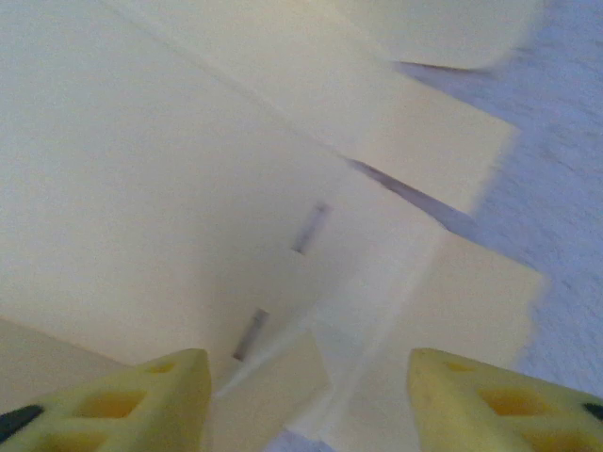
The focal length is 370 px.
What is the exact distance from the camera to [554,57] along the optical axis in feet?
0.505

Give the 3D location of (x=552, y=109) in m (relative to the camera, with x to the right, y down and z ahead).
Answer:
(0.108, -0.052, 0.158)

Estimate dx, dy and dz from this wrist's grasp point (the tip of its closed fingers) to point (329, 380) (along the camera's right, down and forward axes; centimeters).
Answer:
(0.9, 2.6, 5.5)

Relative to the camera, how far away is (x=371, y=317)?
0.489 ft

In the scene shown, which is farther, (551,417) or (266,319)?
(266,319)

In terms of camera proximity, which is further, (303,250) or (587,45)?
(587,45)

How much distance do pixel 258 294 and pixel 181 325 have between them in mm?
29

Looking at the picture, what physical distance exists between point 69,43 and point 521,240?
186 mm

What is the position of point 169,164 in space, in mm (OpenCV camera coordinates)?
(-44, -21, 120)

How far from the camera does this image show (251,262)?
132 millimetres

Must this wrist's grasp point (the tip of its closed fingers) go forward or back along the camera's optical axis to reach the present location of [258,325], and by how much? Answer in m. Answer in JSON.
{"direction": "forward", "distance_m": 0.044}

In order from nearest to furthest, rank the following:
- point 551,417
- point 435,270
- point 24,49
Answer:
1. point 551,417
2. point 24,49
3. point 435,270

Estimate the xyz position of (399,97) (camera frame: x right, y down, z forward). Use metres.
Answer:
(0.036, -0.050, 0.138)

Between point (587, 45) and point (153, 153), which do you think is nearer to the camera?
point (153, 153)

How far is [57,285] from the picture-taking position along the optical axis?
0.117m

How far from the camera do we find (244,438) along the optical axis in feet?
0.373

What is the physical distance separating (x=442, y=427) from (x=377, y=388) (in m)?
0.086

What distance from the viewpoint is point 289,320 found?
5.50 inches

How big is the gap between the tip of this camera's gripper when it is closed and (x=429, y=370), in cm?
3.0

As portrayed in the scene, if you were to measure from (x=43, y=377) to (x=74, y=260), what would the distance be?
0.039 meters

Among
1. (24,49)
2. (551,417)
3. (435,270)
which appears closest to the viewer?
(551,417)

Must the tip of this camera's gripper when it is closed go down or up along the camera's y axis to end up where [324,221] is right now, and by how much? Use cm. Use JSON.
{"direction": "up", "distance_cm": 3.8}

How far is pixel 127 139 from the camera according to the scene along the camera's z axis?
11.6 cm

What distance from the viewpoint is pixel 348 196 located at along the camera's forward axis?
139 millimetres

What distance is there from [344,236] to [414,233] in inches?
1.18

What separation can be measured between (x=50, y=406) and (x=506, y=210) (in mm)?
168

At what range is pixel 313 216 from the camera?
136mm
